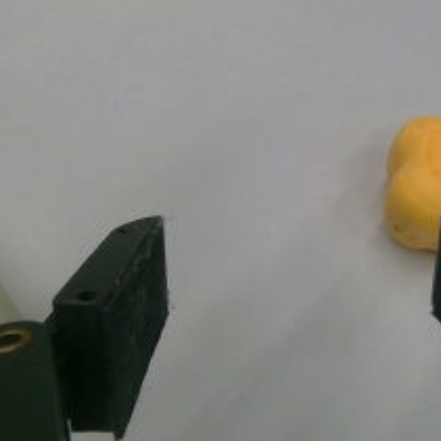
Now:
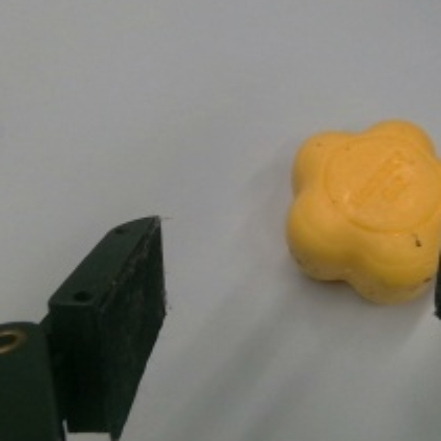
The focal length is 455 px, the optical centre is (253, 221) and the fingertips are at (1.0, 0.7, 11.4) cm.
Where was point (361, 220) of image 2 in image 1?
out of view
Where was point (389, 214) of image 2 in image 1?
out of view
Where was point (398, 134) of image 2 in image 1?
out of view
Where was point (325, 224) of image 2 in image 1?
[427, 191]
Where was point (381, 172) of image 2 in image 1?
out of view
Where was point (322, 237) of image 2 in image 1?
[424, 202]
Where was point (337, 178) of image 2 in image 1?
[438, 154]
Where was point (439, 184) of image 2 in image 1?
out of view
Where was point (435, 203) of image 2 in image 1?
out of view
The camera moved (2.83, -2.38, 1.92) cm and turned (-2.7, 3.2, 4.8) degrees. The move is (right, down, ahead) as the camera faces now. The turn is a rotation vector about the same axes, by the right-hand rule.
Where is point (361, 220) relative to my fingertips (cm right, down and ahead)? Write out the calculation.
Same point in image 1: out of view, so can't triangulate
Depth: about 14.1 cm
Right of the camera = (x - centre x) * depth / focal length = (361 - 253) * 14.1 / 455 = 3.3 cm
Down from the camera = (y - centre y) * depth / focal length = (220 - 221) * 14.1 / 455 = 0.0 cm
From the fingertips = (right, down, depth) - fingertips = (3.3, 0.0, 14.1) - (1.0, 0.7, 11.4) = (2.3, -0.7, 2.7) cm
Between the fingers? no
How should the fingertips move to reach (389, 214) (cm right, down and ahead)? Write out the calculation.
Same point in image 1: out of view, so can't triangulate
Depth: about 14.1 cm
Right of the camera = (x - centre x) * depth / focal length = (389 - 253) * 14.1 / 455 = 4.2 cm
Down from the camera = (y - centre y) * depth / focal length = (214 - 221) * 14.1 / 455 = -0.2 cm
From the fingertips = (right, down, depth) - fingertips = (4.2, -0.2, 14.1) - (1.0, 0.7, 11.4) = (3.2, -0.9, 2.7) cm
Between the fingers? no
